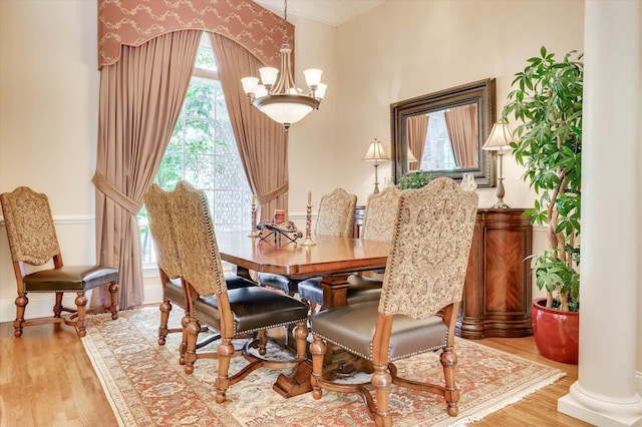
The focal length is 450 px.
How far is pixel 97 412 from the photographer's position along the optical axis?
2160 millimetres

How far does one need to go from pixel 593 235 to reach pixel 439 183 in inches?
35.7

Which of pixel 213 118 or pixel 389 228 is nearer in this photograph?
pixel 389 228

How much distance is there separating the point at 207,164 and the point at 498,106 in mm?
3020

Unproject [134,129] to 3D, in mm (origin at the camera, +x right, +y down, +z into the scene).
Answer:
(-1780, -801, 4305)

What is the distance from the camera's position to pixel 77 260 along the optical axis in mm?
4176

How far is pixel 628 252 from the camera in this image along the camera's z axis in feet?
6.84

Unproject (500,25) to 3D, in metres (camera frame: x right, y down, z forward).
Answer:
(1.53, -1.61, 3.84)

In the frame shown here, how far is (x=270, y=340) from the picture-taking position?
2.94 metres

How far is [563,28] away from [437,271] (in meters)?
2.57

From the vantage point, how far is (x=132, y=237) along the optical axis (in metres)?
4.29

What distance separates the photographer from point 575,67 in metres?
2.75

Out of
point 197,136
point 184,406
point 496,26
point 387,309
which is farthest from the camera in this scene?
point 197,136

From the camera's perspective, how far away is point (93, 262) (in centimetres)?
423

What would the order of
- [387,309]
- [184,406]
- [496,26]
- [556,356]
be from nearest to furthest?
[387,309], [184,406], [556,356], [496,26]

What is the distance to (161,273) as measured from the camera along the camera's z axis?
315 centimetres

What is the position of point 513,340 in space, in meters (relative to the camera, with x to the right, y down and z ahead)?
(1.43, 0.95, 3.36)

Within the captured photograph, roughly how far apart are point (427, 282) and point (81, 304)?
271 cm

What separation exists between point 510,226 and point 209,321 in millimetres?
2353

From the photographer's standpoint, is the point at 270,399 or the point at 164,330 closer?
the point at 270,399

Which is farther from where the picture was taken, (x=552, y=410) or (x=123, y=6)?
(x=123, y=6)

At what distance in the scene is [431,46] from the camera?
176 inches

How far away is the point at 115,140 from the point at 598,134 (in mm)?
3860
